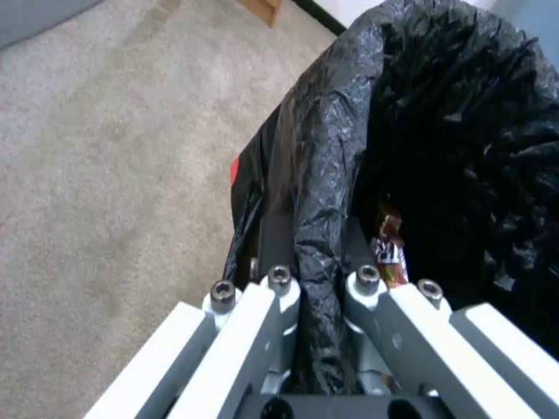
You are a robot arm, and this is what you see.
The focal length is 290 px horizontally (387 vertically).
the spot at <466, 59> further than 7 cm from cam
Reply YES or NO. YES
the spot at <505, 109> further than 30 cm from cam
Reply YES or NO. NO
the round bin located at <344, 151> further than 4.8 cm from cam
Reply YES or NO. YES
